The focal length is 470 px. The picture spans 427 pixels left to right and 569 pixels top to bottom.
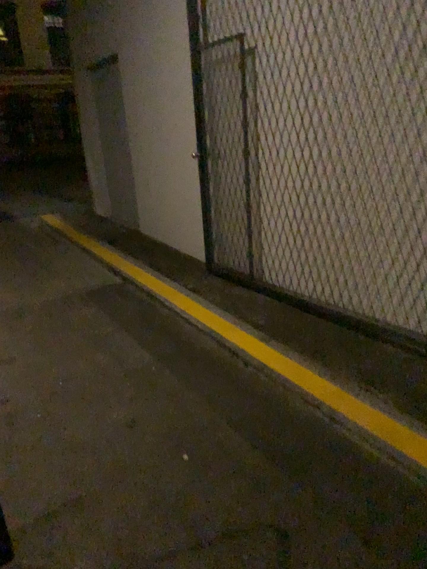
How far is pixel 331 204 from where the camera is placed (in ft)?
10.0

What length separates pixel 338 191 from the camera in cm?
299

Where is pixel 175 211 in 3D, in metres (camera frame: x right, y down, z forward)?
(-0.39, -0.71, 4.97)

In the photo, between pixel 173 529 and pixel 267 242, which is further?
pixel 267 242

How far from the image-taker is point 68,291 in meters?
4.33

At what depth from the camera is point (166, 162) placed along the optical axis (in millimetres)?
4984

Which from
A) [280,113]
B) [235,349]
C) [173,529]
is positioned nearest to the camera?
[173,529]

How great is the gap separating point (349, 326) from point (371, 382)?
585mm

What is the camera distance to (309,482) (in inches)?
76.5

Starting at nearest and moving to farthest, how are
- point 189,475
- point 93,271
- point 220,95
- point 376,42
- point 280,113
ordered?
point 189,475 < point 376,42 < point 280,113 < point 220,95 < point 93,271

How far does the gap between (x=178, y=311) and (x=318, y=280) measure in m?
1.11

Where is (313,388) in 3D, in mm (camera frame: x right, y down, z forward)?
(538, 590, 2500)

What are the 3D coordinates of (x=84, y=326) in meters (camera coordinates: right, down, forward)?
(-0.98, 0.37, 3.60)

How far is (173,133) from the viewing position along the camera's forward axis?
4.73 meters

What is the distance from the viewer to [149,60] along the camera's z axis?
4.95 meters

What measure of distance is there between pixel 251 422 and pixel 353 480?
0.58 m

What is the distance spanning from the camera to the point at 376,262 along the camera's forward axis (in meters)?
2.84

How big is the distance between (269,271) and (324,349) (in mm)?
995

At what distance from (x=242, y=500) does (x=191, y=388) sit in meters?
0.88

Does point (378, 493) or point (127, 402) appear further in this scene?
point (127, 402)

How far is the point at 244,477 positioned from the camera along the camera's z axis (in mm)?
1995

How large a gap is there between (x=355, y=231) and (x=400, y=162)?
1.73 feet

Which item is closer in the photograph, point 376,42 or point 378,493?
point 378,493
